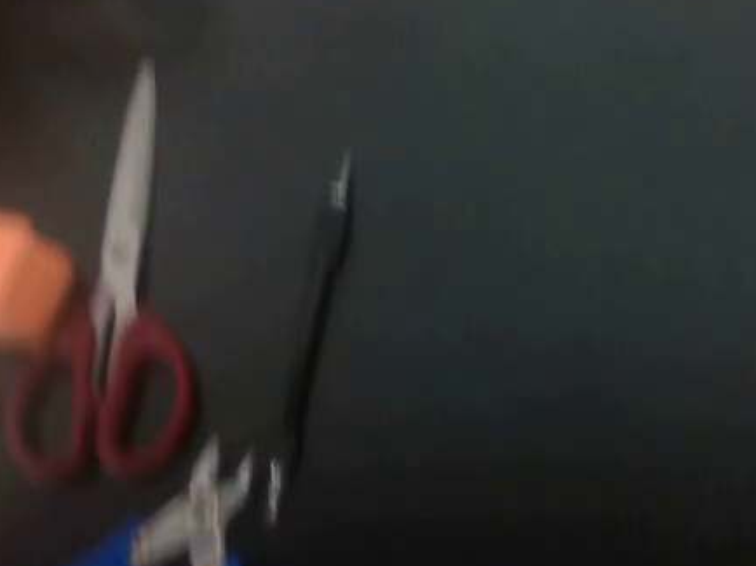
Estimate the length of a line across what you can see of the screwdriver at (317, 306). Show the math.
Real size ≈ 14.2 cm
Edges: (273, 523), (349, 150)
Size in the image = sqrt((349 - 273)^2 + (523 - 150)^2) = 381 px
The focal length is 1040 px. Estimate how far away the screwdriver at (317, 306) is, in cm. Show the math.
Depth = focal length * real size / size in the image = 1040 * 14.2 / 381 = 38.8 cm
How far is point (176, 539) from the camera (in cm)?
33.8
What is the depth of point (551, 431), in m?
0.351
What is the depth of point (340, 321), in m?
0.368
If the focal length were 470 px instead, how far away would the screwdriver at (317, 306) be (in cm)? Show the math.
Depth = focal length * real size / size in the image = 470 * 14.2 / 381 = 17.5 cm
